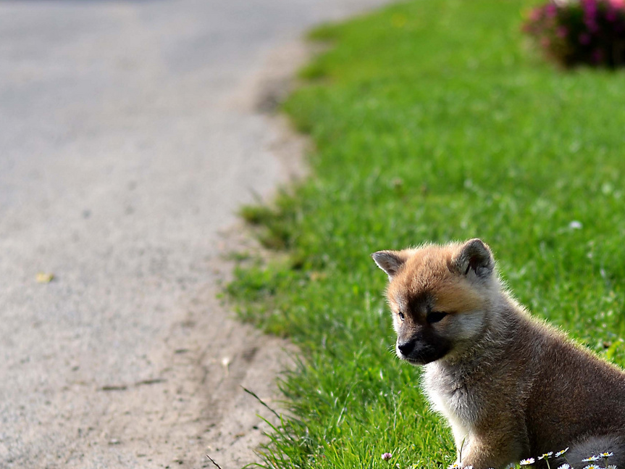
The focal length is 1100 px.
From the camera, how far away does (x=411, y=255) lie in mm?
4701

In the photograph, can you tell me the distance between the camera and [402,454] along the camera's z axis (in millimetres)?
4601

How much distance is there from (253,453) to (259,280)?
1.96m

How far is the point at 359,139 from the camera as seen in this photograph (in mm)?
9468

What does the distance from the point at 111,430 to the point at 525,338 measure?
2.17m

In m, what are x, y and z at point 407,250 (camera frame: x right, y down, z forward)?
(0.43, 0.07, 4.89)

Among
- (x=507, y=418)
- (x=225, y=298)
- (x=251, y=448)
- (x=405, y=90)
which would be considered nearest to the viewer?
(x=507, y=418)

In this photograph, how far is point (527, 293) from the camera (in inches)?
239

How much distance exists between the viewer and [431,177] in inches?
325

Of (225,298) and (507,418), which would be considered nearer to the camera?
(507,418)

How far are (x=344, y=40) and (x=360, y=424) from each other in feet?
36.4

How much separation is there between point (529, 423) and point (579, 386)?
0.26 metres

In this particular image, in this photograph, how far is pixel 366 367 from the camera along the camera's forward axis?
5423 millimetres

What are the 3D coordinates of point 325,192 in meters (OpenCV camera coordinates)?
(0.10, -0.31, 8.16)

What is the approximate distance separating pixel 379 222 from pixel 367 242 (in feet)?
0.98

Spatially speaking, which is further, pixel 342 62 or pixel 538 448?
pixel 342 62

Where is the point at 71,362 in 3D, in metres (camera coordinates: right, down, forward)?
(-1.35, 0.71, 6.18)

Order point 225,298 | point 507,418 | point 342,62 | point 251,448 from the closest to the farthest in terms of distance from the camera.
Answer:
point 507,418, point 251,448, point 225,298, point 342,62

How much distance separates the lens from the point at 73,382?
234 inches

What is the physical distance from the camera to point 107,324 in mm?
6654

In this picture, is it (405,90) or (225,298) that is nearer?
(225,298)

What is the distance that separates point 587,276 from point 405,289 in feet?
7.47

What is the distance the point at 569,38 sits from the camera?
488 inches
